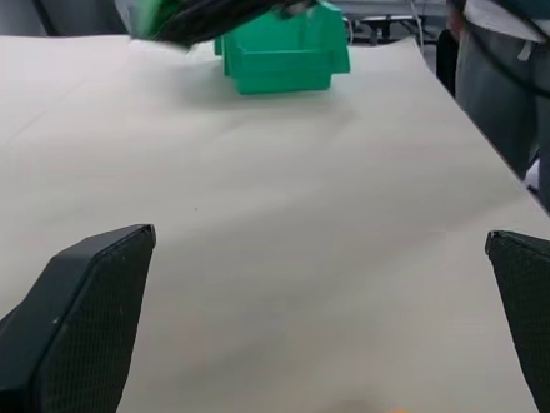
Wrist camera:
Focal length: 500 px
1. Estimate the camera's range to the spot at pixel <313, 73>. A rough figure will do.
about 0.52 m
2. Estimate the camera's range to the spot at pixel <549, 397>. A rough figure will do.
about 0.08 m
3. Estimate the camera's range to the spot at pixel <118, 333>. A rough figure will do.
about 0.08 m
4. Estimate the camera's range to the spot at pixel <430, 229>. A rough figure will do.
about 0.30 m
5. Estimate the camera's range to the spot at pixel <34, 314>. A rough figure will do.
about 0.07 m
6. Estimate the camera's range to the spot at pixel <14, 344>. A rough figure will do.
about 0.06 m
